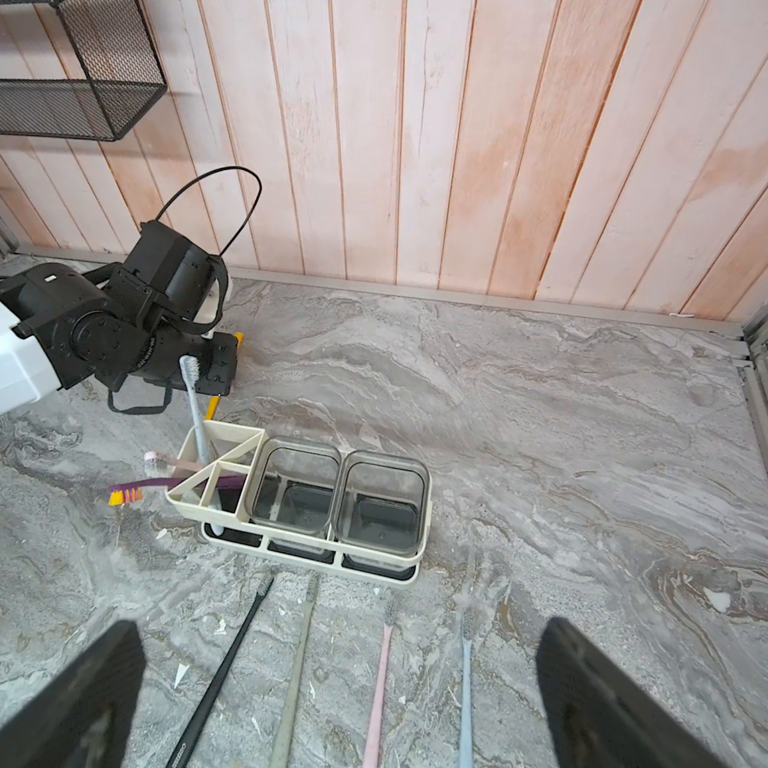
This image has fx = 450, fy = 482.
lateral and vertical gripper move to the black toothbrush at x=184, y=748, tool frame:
0.14 m left; 0.34 m down
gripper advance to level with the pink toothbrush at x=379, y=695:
0.18 m
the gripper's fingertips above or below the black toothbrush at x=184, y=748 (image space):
above
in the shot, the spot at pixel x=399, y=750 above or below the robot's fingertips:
below
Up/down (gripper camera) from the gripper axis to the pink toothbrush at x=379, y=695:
down
